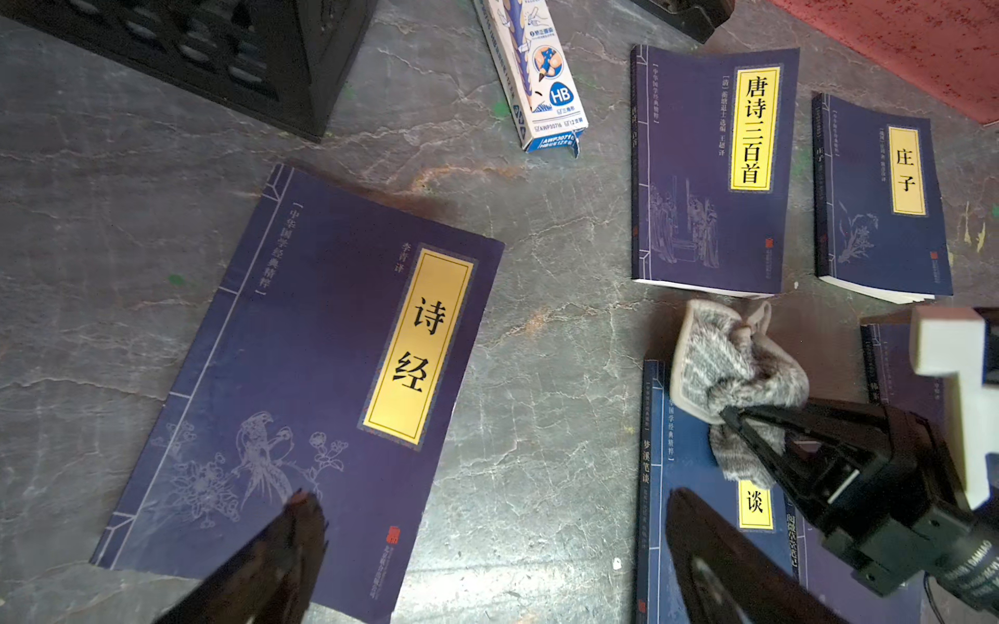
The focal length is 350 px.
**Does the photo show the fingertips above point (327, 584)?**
Yes.

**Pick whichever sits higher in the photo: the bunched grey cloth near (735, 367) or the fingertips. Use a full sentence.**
The bunched grey cloth near (735, 367) is higher in the photo.

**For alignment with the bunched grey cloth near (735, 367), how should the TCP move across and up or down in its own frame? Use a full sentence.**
It's 16.4 cm right and 5.4 cm down in the gripper's frame.

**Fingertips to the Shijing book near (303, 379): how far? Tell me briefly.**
Roughly 12.5 cm.

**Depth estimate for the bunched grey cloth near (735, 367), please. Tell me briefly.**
Its depth is about 24.0 cm.

